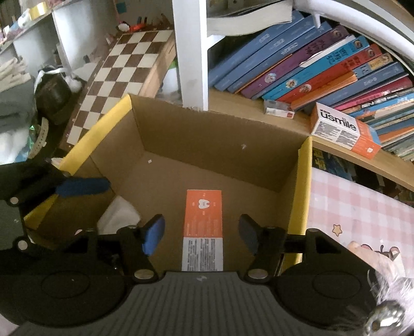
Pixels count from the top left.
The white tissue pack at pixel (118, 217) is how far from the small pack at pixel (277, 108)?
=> 30.4 cm
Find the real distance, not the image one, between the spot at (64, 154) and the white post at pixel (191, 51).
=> 28.1 cm
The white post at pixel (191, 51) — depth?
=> 23.0 cm
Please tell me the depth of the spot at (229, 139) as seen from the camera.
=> 22.9 cm
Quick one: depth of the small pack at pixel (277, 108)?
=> 31.0 cm
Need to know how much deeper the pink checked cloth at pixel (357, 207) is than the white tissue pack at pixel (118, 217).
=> 3.8 cm
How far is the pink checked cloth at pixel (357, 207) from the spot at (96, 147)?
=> 41.3 cm
